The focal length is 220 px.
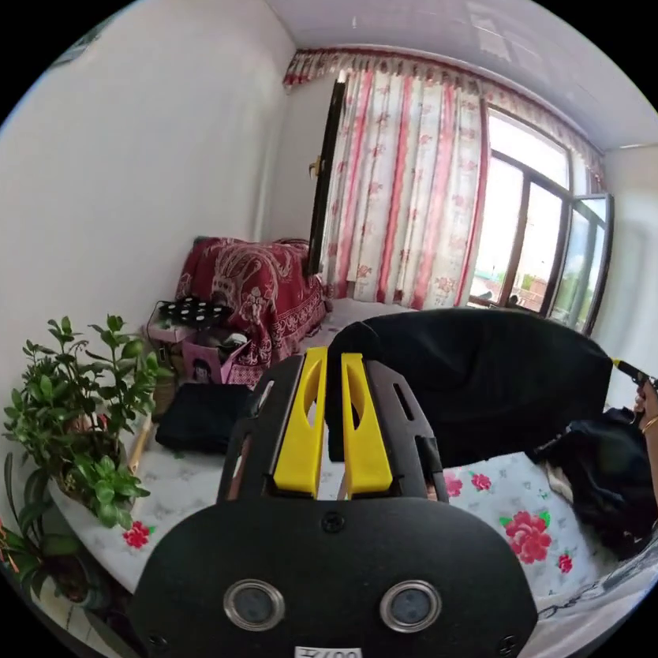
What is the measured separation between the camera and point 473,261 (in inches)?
50.36

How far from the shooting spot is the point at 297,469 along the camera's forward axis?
0.06m

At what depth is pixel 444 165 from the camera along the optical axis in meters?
1.15

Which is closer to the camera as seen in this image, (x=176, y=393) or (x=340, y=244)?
(x=176, y=393)

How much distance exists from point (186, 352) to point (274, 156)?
133.9 centimetres

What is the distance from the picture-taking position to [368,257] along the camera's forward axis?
1399mm

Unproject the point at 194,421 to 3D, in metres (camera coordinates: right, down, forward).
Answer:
(-0.396, 0.259, 0.540)

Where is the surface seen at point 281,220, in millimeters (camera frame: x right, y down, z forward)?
(-311, -702, 1329)

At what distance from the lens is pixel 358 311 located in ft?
5.12

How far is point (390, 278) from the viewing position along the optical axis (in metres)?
1.42

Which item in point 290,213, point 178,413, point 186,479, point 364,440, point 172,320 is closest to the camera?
point 364,440

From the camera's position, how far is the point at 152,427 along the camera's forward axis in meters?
0.53

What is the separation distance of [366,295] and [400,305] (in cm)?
24.4

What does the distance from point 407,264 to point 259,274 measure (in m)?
0.96

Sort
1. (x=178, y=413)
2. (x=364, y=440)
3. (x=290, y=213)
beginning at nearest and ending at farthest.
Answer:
(x=364, y=440)
(x=178, y=413)
(x=290, y=213)

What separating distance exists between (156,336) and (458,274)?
67.13 inches

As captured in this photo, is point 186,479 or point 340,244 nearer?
point 186,479

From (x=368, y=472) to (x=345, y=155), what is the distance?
171.8cm

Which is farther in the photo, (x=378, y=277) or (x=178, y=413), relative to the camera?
(x=378, y=277)

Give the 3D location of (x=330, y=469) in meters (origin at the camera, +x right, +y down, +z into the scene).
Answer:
(0.000, 0.382, 0.526)

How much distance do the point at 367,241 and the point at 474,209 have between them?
79.5 centimetres

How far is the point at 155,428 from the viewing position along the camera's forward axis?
0.53 meters

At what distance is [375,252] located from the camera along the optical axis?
4.528 ft
